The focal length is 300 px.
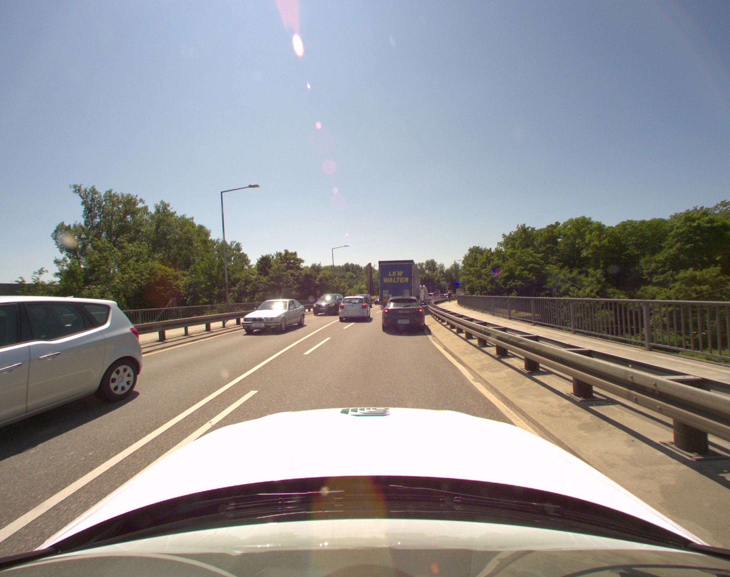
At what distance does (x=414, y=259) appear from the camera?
22298mm

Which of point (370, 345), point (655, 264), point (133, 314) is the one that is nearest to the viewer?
point (133, 314)

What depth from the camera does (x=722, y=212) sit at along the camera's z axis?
6153 cm

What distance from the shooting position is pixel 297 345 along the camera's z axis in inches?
355

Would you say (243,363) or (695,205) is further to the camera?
(695,205)

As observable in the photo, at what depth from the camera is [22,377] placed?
3.19 m

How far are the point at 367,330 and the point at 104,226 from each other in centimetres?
6888

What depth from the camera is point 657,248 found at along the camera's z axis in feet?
206

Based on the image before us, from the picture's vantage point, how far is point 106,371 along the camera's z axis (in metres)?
4.27

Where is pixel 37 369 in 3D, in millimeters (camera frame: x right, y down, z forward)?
(-3673, 902, 3286)

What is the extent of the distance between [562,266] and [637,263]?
1650 cm

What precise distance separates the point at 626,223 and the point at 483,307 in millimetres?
68359

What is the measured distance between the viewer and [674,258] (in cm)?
5422

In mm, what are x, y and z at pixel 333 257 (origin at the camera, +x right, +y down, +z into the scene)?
(-4779, -4511, 44557)

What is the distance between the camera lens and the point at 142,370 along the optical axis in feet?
16.0

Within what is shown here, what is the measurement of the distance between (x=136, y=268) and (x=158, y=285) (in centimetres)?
379

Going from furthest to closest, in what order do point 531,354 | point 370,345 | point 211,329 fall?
1. point 211,329
2. point 370,345
3. point 531,354

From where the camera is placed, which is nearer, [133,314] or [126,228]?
[133,314]

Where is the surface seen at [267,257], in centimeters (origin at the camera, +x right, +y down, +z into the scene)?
(-1458, -450, 4428)

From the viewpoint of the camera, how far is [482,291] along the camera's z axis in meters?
51.2

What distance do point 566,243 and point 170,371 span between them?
75.5m

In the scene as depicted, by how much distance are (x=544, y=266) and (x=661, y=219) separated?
26442 millimetres

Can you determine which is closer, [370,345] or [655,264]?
[370,345]
